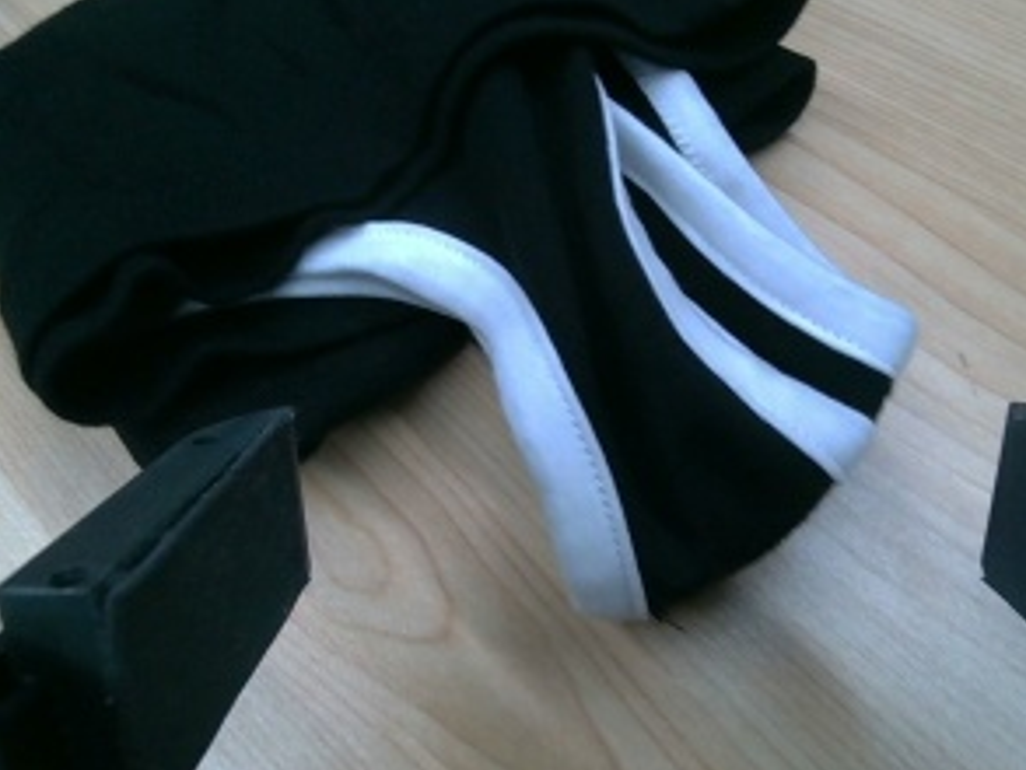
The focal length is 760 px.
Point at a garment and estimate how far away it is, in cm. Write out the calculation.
Position in the image: (376, 152)
Edges: (1, 290), (866, 290)
Apparent size = 866 - 1 = 865 px
Real size ~ 13.7 cm
Depth = focal length * real size / apparent size = 760 * 13.7 / 865 = 12.0 cm
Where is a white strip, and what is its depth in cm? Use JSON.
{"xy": [393, 260], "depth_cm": 12.6}
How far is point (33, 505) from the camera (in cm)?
13.8
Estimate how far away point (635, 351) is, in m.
0.109
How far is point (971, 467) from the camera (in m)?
0.139
